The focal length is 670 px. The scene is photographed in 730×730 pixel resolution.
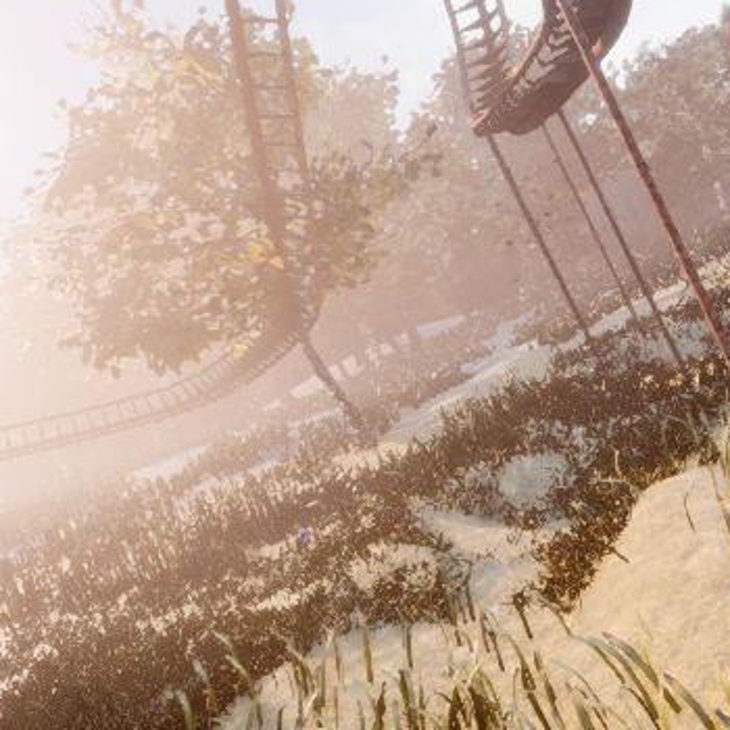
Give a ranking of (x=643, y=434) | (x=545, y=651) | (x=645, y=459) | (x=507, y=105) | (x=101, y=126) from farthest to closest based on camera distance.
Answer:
(x=101, y=126) → (x=507, y=105) → (x=643, y=434) → (x=645, y=459) → (x=545, y=651)

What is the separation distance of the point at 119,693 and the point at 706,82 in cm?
8592

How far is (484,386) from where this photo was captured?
34.9 meters

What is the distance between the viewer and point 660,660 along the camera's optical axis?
295 inches

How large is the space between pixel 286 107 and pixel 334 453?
15.2 metres

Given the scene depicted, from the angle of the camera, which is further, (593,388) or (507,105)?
(507,105)

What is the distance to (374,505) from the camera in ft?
60.9

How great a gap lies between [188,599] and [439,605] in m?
7.94

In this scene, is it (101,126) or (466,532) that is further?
(101,126)

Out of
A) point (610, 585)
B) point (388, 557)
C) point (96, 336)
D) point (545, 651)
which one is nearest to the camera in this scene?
point (545, 651)

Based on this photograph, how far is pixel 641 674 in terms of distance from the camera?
751 cm

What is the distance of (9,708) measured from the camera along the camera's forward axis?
13327 mm

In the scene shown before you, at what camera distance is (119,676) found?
1246 cm

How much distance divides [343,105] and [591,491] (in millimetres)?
72661

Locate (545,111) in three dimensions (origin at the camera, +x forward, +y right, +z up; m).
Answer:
(17.78, 4.81, 6.60)

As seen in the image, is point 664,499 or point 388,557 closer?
point 664,499

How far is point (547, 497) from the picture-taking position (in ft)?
51.3

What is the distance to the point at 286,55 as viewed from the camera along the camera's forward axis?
70.6ft

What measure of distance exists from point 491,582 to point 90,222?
5341 cm

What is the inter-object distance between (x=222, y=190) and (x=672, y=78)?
68.1 meters

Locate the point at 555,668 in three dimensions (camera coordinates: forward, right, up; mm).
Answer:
(8949, 2706, -4307)

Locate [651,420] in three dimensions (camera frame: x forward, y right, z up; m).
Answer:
(17.23, 7.70, -1.52)

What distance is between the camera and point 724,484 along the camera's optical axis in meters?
11.1
